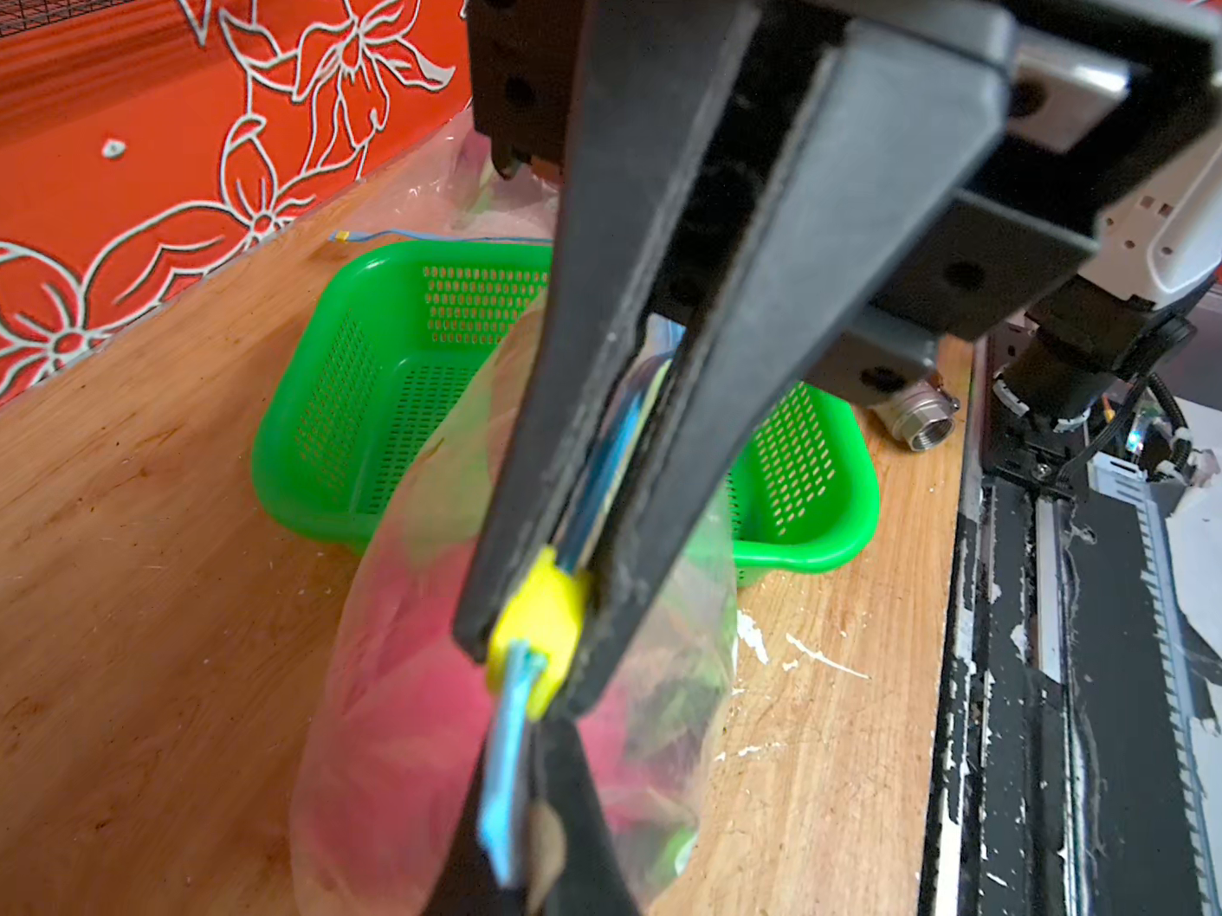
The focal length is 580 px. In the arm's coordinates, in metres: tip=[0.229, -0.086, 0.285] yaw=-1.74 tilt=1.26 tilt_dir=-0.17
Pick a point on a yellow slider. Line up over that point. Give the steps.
Yellow slider: at (539, 623)
Going straight down, the gripper lands at: (526, 709)
Offset right in the picture ~ 0.002 m
Offset up in the picture ~ -0.005 m, after correcting for the viewing angle (in raw pixels, the point is above the landing spot)
Picture right, in the arm's axes = (cos(yaw), sin(yaw)) = (cos(-1.74), sin(-1.74)) = (-0.168, -0.986)
Picture up, in the arm's axes = (-sin(yaw), cos(yaw)) = (0.986, -0.168)
Move = offset right * picture right + offset up * picture up = 0.002 * (-0.168, -0.986) + (-0.005) * (0.986, -0.168) = (-0.005, -0.001) m
Goal = tip + move = (0.229, -0.086) + (-0.005, -0.001) = (0.224, -0.087) m
Length of the move = sqrt((-0.005)**2 + (-0.001)**2) = 0.005 m
Lined up before moving (within 0.02 m)? 0.005 < 0.02, so yes
